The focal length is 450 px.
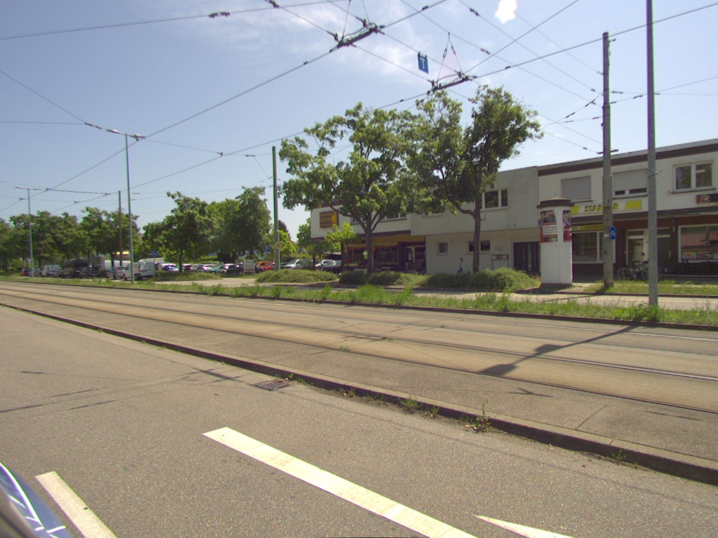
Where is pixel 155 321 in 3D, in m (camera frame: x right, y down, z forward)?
(-5.80, 1.45, 13.02)

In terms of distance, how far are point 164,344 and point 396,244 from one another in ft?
100.0

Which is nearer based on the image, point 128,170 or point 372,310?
point 372,310

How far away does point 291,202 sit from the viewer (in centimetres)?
2811

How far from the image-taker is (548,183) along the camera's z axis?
89.8 ft

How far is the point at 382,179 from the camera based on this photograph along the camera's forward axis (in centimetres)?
3003

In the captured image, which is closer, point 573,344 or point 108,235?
point 573,344

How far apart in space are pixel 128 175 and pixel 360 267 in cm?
1752

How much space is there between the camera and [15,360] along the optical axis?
781cm

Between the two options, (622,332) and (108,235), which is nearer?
(622,332)

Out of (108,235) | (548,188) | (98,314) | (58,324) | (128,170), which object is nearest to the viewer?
(58,324)

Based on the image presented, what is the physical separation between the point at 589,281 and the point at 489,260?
347 inches

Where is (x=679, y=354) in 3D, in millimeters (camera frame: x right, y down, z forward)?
(4843, 1252, 6589)

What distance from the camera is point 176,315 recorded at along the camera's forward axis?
46.4 ft

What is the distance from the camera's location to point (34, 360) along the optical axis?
7855 millimetres

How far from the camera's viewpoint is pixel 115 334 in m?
10.8

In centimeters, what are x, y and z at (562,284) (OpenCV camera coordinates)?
(942, 72, 2037)

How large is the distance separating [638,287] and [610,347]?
1397 centimetres

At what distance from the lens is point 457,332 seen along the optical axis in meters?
9.16

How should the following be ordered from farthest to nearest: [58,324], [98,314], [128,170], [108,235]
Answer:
[108,235] → [128,170] → [98,314] → [58,324]

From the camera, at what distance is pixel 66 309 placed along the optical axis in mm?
17527

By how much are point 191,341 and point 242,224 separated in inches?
1674

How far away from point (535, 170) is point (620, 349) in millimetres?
23215
